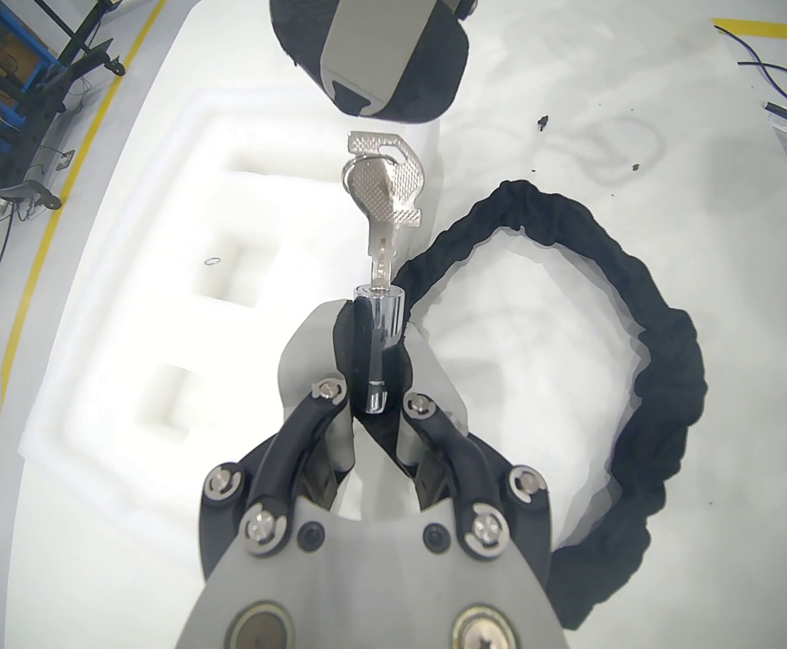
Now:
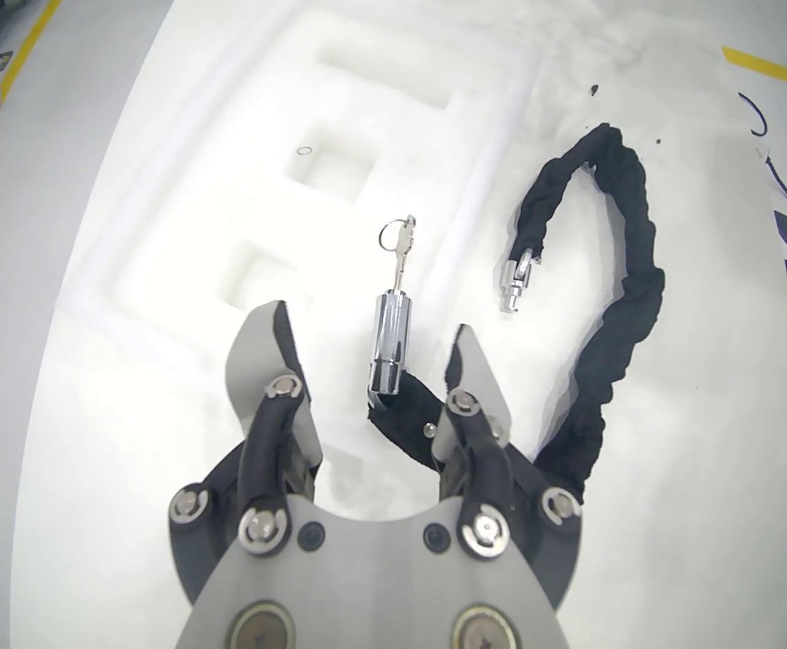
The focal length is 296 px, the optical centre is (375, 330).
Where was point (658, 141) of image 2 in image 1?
[635, 167]
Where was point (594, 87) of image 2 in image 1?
[542, 120]
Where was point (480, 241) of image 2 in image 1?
hidden
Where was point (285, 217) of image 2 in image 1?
[186, 335]
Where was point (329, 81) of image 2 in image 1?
[237, 188]
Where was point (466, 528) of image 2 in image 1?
on the gripper
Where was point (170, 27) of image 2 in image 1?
[131, 150]
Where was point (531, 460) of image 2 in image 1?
hidden
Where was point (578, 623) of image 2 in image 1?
out of view
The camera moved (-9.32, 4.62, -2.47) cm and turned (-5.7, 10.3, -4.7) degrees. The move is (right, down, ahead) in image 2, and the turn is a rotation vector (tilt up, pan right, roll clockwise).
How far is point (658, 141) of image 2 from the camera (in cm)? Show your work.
Match in image 1: (635, 167)
Lens distortion: too large to triangulate
Estimated depth ≈ 23.6 cm
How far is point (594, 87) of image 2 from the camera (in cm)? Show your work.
Match in image 1: (542, 120)
Lens distortion: too large to triangulate
Estimated depth ≈ 24.3 cm
